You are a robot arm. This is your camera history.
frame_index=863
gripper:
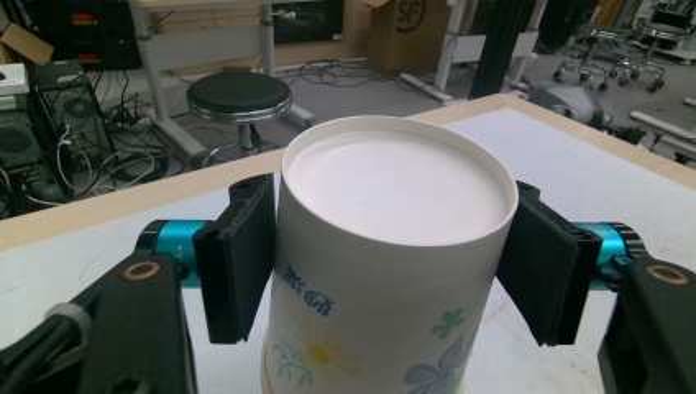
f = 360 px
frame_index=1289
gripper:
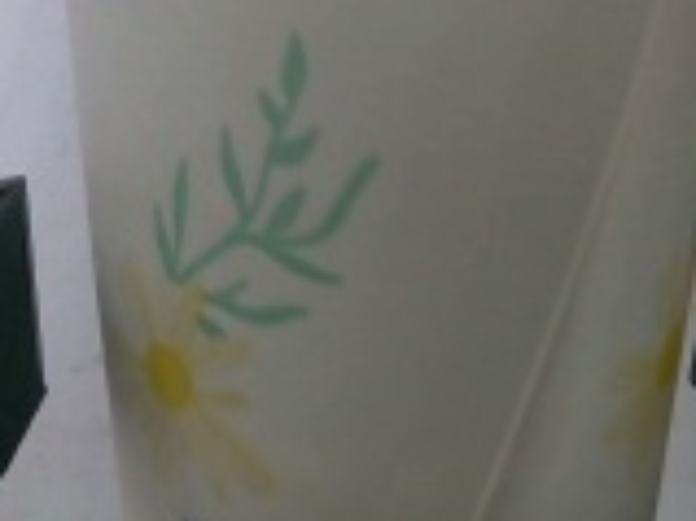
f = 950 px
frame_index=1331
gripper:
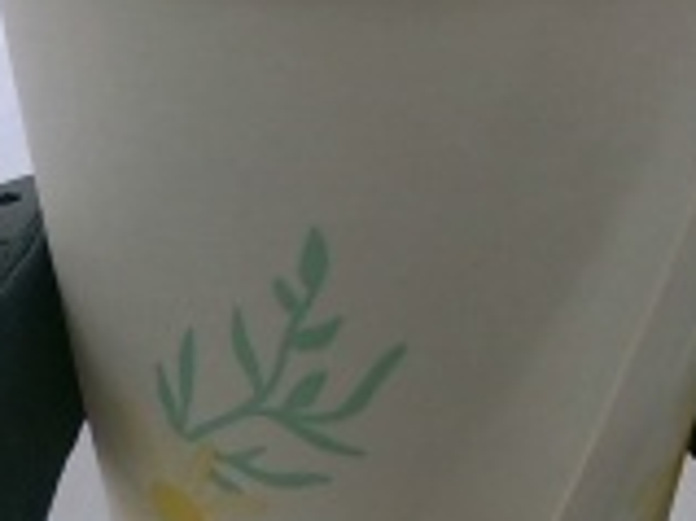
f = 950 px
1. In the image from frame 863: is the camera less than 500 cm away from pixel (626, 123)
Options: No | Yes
Yes
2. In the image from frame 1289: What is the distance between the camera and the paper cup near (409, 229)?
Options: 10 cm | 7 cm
7 cm
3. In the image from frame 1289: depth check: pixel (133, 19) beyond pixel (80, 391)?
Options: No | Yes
No
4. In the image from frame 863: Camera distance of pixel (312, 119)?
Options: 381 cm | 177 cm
177 cm
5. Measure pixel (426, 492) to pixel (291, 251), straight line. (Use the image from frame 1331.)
2 cm
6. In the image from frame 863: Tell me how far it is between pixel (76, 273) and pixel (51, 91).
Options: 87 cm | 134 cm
134 cm
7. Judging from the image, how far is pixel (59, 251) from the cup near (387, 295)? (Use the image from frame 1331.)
3 cm
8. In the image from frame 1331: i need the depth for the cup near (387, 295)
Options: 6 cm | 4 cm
6 cm
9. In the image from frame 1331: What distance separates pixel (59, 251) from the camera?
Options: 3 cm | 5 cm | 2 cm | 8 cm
8 cm
